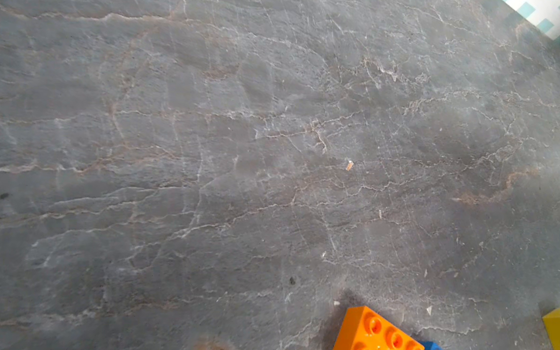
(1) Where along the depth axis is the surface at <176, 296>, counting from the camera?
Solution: 15.3 cm.
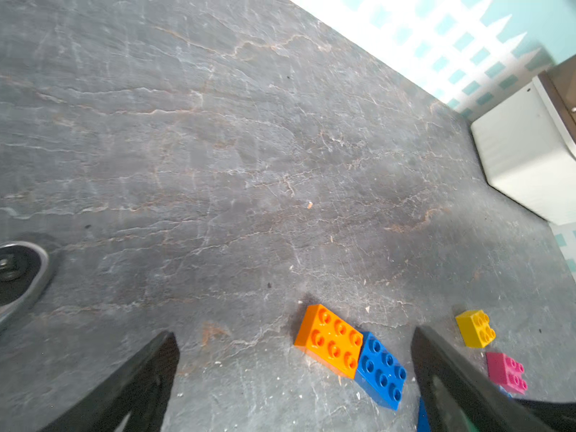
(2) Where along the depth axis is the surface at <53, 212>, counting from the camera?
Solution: 15.0 cm.
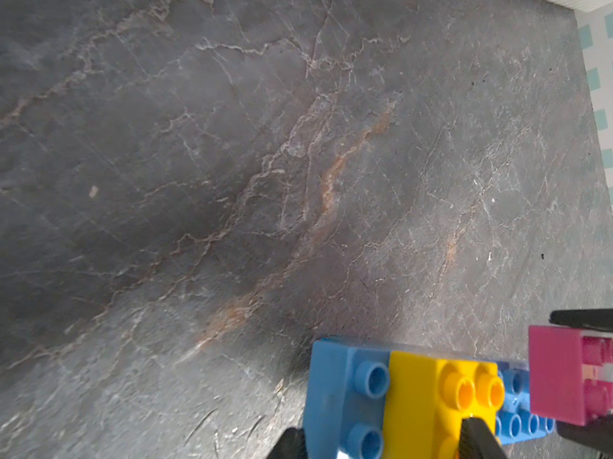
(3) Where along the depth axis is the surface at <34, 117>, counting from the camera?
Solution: 13.8 cm.
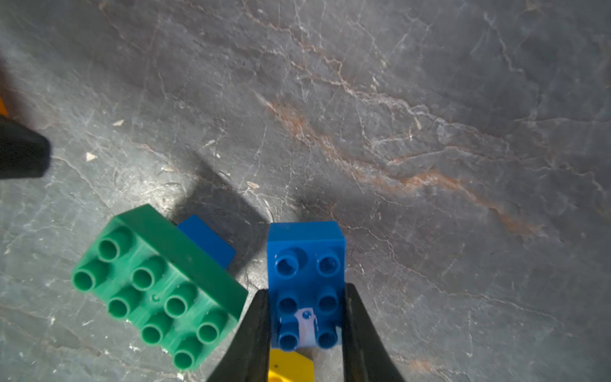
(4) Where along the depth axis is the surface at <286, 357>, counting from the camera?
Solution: 12.9 cm.
